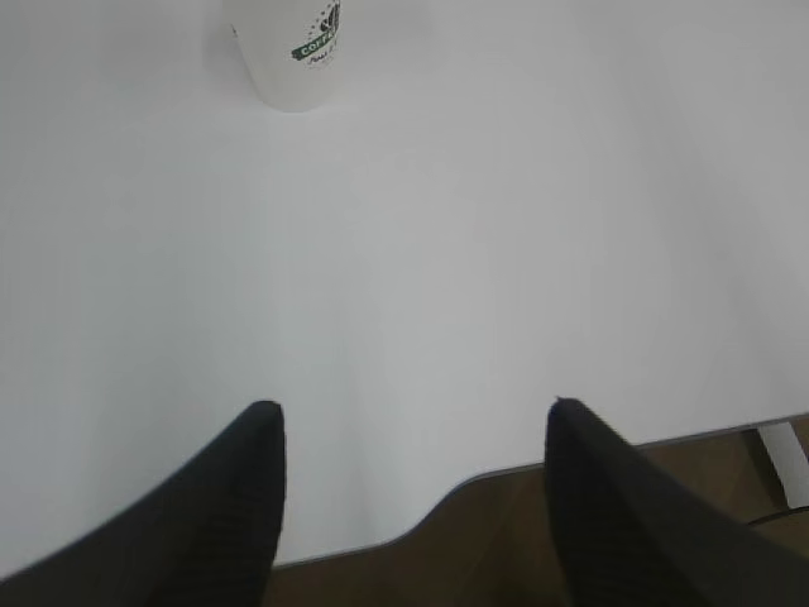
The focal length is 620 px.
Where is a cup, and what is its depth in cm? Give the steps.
Position in the image: (287, 49)
Endpoints: (242, 56), (336, 56)
Size in pixels = 336 − 242 = 94 px
True size ≈ 6.0 cm
Distance from the camera = focal length × true size / size in pixels = 620 × 6.0 / 94 = 39.6 cm
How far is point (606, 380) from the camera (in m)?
0.35
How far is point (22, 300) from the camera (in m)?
0.36
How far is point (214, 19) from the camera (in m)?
0.47
